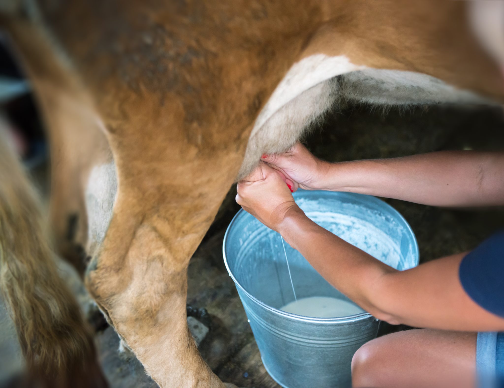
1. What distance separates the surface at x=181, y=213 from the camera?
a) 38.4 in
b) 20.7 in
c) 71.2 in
a) 38.4 in
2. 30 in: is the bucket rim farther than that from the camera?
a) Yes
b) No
a) Yes
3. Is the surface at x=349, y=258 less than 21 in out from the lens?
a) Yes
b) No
b) No
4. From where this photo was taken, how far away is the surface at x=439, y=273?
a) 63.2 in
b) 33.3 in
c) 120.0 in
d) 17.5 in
b) 33.3 in
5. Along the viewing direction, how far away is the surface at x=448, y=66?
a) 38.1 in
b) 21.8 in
a) 38.1 in
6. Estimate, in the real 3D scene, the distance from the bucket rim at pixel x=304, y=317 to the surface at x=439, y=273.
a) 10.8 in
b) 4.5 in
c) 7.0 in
a) 10.8 in
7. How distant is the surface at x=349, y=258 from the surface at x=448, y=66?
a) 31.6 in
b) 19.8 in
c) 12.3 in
c) 12.3 in
